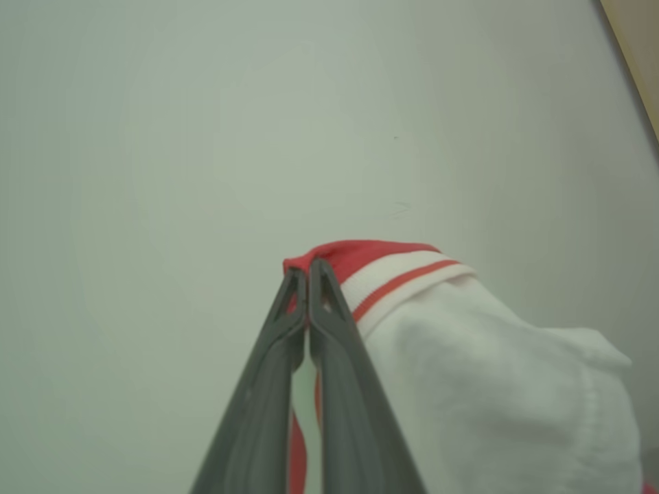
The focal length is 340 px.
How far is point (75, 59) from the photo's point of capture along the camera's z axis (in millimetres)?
400

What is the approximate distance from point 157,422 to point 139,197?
0.925 ft

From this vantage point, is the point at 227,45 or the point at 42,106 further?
the point at 227,45

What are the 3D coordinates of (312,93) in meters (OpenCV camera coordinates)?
(-0.028, -0.233, 0.509)

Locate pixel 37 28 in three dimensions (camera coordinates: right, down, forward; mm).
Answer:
(-379, -287, 388)

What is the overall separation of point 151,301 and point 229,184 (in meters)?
0.185

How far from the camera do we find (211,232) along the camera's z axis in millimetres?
426

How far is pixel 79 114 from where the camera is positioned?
0.392m

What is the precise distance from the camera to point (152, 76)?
1.414 feet

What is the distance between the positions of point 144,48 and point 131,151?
15.2cm

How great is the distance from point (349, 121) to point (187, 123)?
0.794 feet

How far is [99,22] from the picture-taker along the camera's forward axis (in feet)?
1.364

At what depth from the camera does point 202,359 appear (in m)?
0.402

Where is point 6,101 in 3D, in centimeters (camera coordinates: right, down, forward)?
(-39.8, -18.1, 36.3)

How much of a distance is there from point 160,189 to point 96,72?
0.588 ft

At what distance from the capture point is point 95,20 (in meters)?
0.414

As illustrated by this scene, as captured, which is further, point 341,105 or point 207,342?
point 341,105

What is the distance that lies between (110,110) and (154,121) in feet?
0.185

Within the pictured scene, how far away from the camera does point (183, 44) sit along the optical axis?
1.474 ft

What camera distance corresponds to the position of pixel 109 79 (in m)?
0.411

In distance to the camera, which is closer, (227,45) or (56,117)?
(56,117)
